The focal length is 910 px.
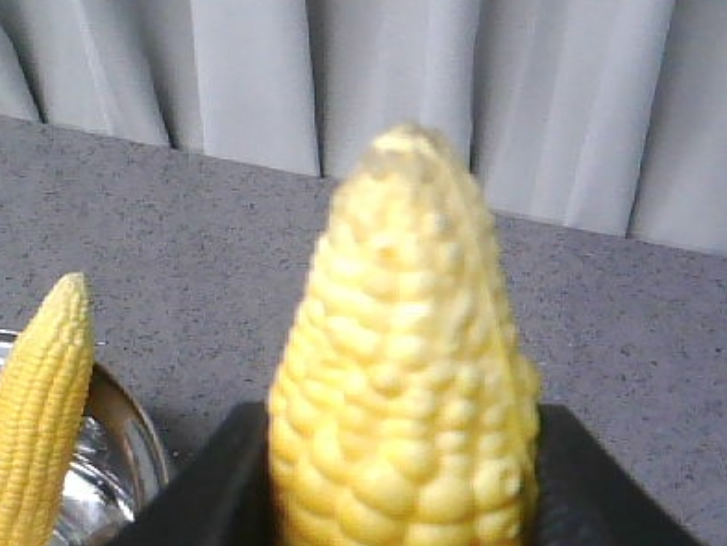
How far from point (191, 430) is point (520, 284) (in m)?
0.252

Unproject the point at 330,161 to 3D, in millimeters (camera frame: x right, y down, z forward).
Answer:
(-27, -90, 734)

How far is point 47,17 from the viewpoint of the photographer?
2.376ft

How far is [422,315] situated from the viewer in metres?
0.100

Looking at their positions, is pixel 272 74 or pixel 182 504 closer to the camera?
pixel 182 504

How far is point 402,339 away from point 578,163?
1.915 feet

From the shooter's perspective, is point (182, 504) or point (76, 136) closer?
point (182, 504)

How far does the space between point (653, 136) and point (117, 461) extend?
408 mm

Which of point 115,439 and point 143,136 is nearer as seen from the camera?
point 115,439

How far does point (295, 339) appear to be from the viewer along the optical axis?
0.110 metres

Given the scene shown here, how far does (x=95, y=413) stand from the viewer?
47.1 centimetres

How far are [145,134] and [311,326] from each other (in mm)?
685

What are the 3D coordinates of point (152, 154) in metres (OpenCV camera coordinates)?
(-0.174, -0.098, 0.759)

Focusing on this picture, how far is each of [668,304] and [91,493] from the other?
0.404 meters

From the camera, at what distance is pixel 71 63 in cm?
74.3

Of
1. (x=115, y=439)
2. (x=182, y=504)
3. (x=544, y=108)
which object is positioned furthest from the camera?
(x=544, y=108)

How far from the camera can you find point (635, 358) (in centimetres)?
62.5

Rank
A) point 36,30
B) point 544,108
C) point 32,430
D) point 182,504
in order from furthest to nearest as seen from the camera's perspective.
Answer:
1. point 36,30
2. point 544,108
3. point 32,430
4. point 182,504

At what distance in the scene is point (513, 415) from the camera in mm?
104

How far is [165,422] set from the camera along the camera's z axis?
598 millimetres

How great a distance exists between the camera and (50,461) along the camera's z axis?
0.440m

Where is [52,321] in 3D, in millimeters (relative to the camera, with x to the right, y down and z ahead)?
(-147, 22, 442)

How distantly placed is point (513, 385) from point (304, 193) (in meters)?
0.631
